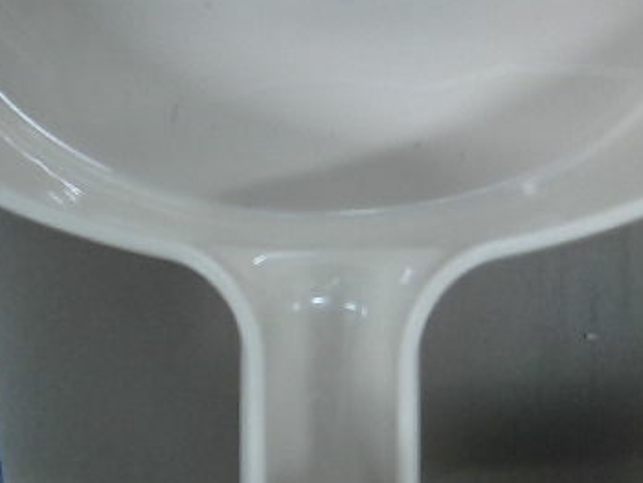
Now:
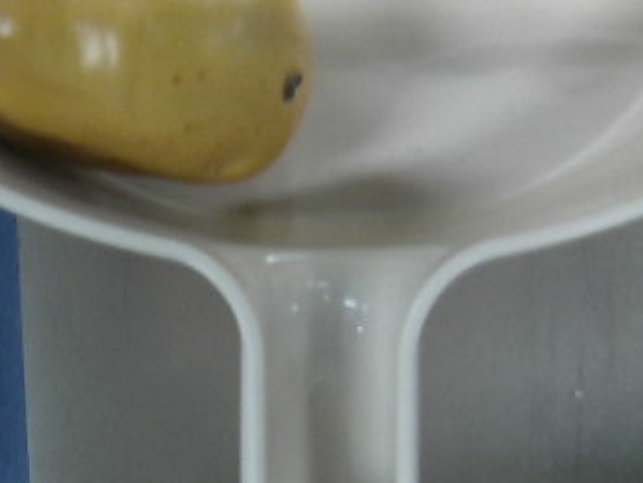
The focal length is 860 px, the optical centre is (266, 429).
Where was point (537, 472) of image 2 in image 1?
[549, 424]
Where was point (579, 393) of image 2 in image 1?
[592, 336]
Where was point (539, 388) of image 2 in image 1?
[548, 333]
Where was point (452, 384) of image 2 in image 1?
[454, 333]
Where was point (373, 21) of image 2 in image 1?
out of view
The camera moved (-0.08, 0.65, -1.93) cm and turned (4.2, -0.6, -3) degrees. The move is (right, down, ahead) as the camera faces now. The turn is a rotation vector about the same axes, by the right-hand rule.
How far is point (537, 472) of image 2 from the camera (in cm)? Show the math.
Same point in image 1: (549, 424)
Lens distortion: small
With the camera's turn undone = (549, 424) rotated by (-4.2, 0.6, 3) degrees = (558, 502)
Parallax in y = 502 - 472 = 30 px
Pixels from centre = 502 - 429 = 73 px
Depth = (focal length · move down - pixels from centre · move ahead) / parallax = (860 · 0.65 - 73 · (-1.93)) / 30 = (559 - (-140.89)) / 30 = 699.89 / 30 = 23.3 cm
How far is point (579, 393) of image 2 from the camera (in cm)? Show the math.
Same point in image 1: (592, 336)
Lens distortion: small
With the camera's turn undone = (592, 336) rotated by (-4.2, 0.6, 3) degrees = (604, 416)
Parallax in x = 604 - 579 = 25 px
Pixels from centre = 604 - 266 = 338 px
Depth = (focal length · move right - pixels from centre · move ahead) / parallax = (860 · (-0.08) - 338 · (-1.93)) / 25 = (-68.8 - (-652.34)) / 25 = 583.54 / 25 = 23.3 cm
